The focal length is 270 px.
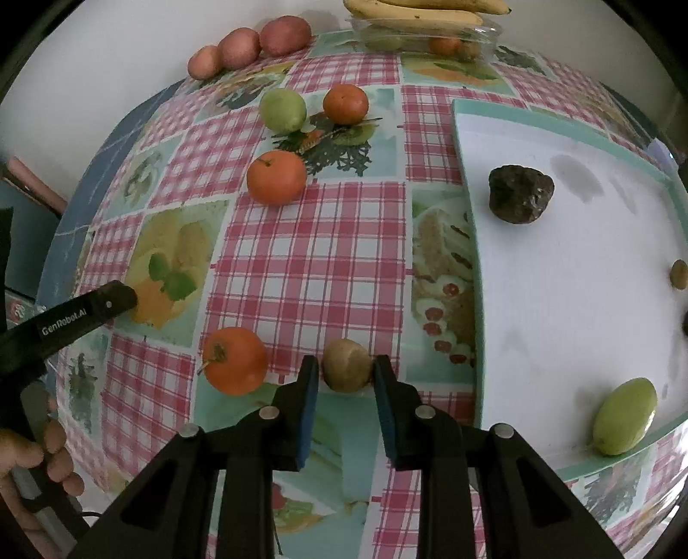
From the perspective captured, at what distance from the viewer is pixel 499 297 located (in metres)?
0.12

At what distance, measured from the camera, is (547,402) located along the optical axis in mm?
103

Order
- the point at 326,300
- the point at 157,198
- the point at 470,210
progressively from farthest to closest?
the point at 157,198 > the point at 326,300 > the point at 470,210

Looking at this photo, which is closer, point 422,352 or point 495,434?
point 495,434

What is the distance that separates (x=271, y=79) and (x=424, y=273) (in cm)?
29.9

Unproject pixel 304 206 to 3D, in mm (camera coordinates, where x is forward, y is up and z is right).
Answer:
(166, 59, -25)

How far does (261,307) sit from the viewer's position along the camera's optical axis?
151 mm

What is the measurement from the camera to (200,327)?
15.5 cm

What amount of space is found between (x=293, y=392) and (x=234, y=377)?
0.136 ft

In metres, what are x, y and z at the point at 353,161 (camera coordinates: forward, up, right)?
(0.171, 0.095, 0.007)

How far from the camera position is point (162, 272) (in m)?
0.18

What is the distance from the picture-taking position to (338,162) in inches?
6.81

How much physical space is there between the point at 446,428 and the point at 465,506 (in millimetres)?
29

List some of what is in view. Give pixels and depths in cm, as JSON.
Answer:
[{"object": "tan-brown kiwi", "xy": [345, 366], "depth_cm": 11.6}, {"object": "orange tangerine", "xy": [234, 360], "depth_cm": 11.5}]

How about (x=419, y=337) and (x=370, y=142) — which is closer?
(x=419, y=337)

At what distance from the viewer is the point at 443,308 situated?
0.13 m

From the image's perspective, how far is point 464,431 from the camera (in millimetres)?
72

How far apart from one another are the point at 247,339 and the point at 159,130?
379mm
